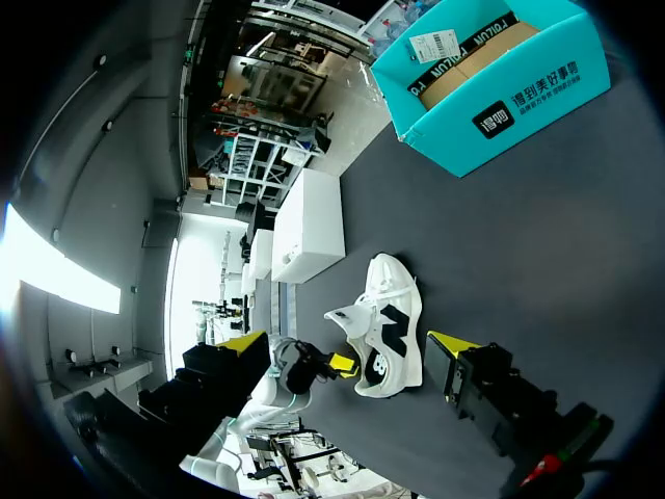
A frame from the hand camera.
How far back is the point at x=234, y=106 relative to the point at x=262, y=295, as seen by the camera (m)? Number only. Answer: 0.54
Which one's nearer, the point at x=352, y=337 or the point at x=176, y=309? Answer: point at x=352, y=337
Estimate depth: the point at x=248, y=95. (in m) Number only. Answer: 3.58
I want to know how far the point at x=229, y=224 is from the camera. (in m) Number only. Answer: 4.40
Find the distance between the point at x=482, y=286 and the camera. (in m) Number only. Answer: 0.29
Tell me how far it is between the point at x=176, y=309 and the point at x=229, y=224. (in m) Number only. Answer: 2.28
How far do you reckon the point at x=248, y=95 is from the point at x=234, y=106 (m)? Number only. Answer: 1.92
